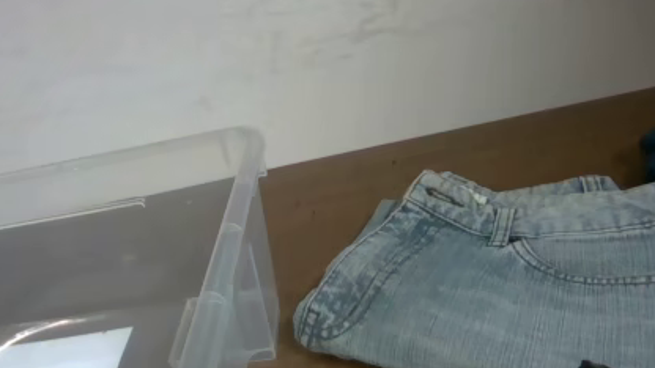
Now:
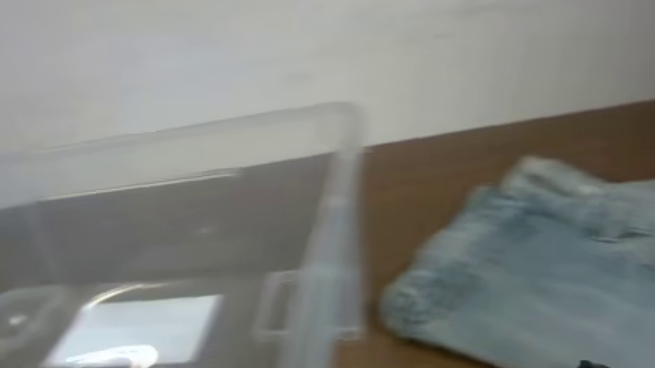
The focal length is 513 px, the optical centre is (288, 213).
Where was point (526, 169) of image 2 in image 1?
[424, 182]
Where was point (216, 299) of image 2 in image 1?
[129, 332]
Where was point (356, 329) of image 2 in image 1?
[270, 350]
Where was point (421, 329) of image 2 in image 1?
[332, 344]
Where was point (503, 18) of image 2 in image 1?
[399, 41]
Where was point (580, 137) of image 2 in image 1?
[476, 150]
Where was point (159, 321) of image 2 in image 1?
[72, 359]
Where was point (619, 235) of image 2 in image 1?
[507, 239]
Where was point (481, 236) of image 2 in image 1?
[384, 249]
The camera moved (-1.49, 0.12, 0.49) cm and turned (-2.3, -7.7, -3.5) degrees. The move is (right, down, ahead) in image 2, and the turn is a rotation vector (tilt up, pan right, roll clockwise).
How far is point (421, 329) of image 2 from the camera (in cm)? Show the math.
Match in image 1: (332, 344)
Lens distortion: small
With the camera's turn undone = (332, 344) rotated by (2.3, 7.7, 3.5) degrees = (394, 329)
Disparity in x = 394 - 421 = -27 px
Pixels from centre = 394 - 288 = 106 px
Depth = (focal length · move right - pixels from centre · move ahead) / disparity = (513 · (-1.49) - 106 · 0.49) / (-27) = (-764.37 - 51.94) / (-27) = -816.31 / (-27) = 30.2 cm
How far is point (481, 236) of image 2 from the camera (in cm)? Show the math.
Match in image 1: (384, 249)
Lens distortion: small
With the camera's turn undone = (384, 249) rotated by (2.3, 7.7, 3.5) degrees = (455, 237)
Disparity in x = 455 - 481 = -26 px
Pixels from centre = 455 - 288 = 167 px
Depth = (focal length · move right - pixels from centre · move ahead) / disparity = (513 · (-1.49) - 167 · 0.49) / (-26) = (-764.37 - 81.83) / (-26) = -846.2 / (-26) = 32.5 cm
